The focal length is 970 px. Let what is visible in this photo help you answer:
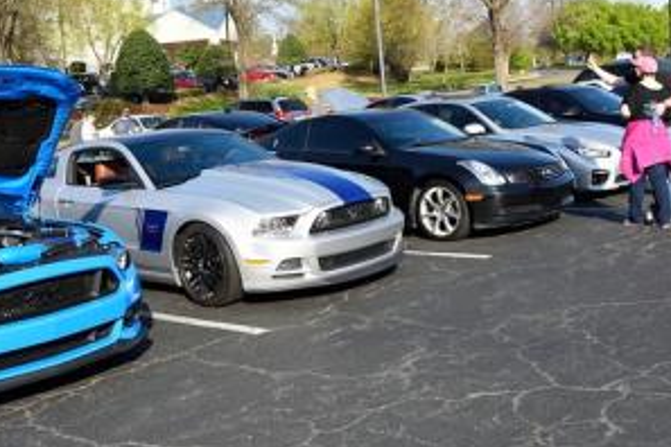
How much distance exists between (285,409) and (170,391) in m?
0.87

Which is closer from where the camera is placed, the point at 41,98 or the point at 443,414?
the point at 443,414

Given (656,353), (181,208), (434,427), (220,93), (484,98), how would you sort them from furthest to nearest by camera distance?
(220,93) > (484,98) > (181,208) > (656,353) > (434,427)

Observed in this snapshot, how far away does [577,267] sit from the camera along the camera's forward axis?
8.18 m

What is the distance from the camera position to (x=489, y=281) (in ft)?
26.2

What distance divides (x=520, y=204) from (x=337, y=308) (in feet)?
9.48

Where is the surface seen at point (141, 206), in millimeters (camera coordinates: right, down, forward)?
(-1630, -150, 8240)

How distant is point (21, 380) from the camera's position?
5.42m

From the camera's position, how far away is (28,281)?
5.46m

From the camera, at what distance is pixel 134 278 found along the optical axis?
609 cm

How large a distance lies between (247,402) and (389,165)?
5.05 meters

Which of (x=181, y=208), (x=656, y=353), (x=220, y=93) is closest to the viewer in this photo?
(x=656, y=353)

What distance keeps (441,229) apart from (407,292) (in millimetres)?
2175

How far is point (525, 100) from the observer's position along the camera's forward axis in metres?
14.5

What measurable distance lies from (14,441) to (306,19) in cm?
7006

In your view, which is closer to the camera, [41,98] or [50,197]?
[41,98]

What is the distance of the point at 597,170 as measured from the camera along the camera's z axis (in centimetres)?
1135

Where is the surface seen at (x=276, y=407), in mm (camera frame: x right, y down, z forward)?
(-311, 981, 5338)

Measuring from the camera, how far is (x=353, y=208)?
309 inches

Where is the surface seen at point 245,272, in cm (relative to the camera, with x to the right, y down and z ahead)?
(-68, 36, 746)

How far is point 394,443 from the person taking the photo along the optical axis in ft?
15.3

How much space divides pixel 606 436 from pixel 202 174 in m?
4.85
